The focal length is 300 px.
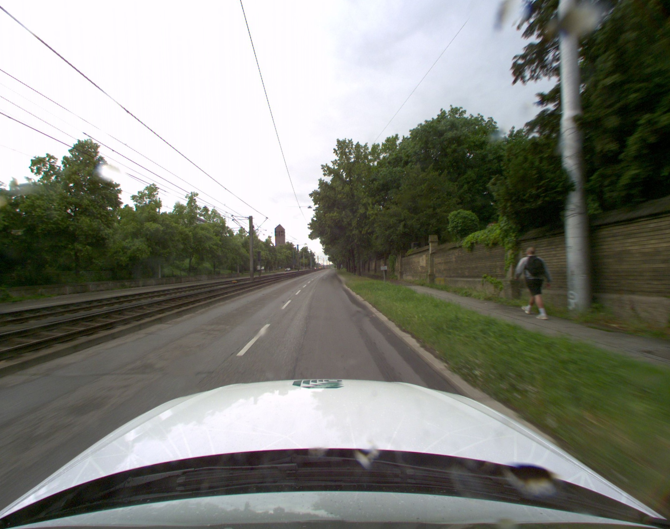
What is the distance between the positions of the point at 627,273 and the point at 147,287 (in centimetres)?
3466

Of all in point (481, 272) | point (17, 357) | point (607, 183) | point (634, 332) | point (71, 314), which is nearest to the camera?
point (17, 357)

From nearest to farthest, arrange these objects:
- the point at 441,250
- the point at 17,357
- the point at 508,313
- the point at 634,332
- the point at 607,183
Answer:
the point at 17,357
the point at 634,332
the point at 607,183
the point at 508,313
the point at 441,250

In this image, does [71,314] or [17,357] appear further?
[71,314]

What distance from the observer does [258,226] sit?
34.0 meters

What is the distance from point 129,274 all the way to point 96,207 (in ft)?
47.1

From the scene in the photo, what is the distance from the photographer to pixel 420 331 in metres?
6.19

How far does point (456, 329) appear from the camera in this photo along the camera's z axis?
575 cm

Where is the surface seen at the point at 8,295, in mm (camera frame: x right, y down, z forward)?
(-19927, 1868, 16967)

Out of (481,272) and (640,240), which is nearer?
(640,240)

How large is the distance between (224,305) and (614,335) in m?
11.2

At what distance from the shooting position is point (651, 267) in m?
6.35

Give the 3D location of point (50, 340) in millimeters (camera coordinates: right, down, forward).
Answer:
(-5916, 1567, 5845)

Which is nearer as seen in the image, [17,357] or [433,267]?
[17,357]

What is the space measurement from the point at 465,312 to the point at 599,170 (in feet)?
15.0

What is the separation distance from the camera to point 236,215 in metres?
33.6

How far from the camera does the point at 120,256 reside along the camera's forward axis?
106 ft

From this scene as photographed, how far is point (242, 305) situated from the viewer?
12.0 m

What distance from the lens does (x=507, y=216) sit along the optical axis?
9.94m

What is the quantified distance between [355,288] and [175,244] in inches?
1257

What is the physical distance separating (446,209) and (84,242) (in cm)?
3352

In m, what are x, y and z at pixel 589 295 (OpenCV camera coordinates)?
(5.85, 0.71, 7.45)

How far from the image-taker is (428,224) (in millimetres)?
28538
